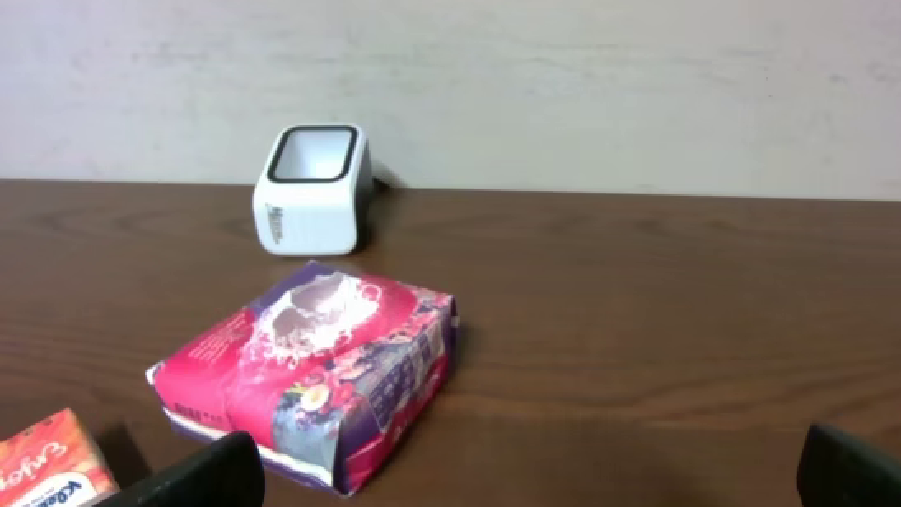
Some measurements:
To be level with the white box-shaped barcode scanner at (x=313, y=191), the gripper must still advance 37 centimetres.
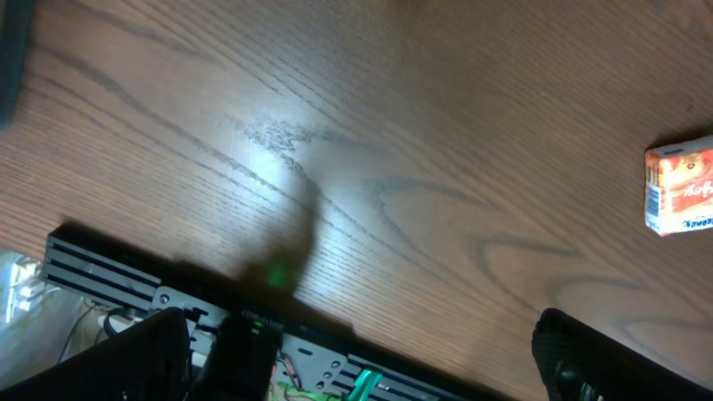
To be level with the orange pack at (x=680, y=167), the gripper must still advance 19 centimetres.
